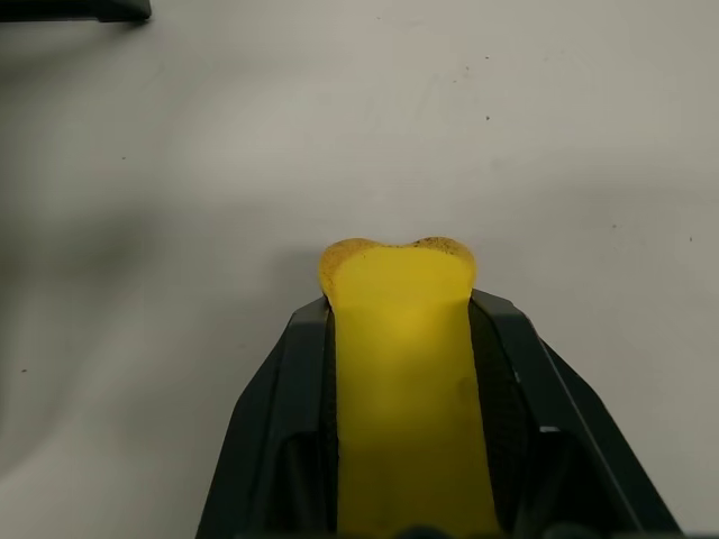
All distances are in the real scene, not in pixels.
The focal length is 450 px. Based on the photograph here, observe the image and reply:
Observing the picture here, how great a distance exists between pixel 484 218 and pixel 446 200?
13 mm

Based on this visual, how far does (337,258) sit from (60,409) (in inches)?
2.81

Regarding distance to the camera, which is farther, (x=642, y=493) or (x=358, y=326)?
(x=358, y=326)

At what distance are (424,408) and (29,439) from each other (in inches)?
3.39

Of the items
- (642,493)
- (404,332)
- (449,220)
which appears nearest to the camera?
(642,493)

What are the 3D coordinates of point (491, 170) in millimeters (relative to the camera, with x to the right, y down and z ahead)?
(44, -32, 142)

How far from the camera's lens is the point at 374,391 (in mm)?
83

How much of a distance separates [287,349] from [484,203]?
8.6 cm

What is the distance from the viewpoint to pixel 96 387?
0.10 m

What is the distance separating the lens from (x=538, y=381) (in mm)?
66

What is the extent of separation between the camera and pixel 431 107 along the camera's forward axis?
0.15 m

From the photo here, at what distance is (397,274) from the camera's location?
0.10 metres

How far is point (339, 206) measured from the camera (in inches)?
5.21

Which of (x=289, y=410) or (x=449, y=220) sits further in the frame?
(x=449, y=220)

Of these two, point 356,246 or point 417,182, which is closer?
point 356,246

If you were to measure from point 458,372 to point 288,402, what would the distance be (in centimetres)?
3.6

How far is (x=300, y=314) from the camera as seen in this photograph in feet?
0.29

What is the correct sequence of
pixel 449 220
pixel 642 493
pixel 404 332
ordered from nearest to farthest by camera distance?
pixel 642 493, pixel 404 332, pixel 449 220

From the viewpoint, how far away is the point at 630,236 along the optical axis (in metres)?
0.13

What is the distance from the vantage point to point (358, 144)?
0.14 m

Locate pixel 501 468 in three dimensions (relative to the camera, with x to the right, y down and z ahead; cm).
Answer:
(2.4, 3.2, 7.0)

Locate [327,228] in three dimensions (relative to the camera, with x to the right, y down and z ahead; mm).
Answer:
(-8, -12, 128)
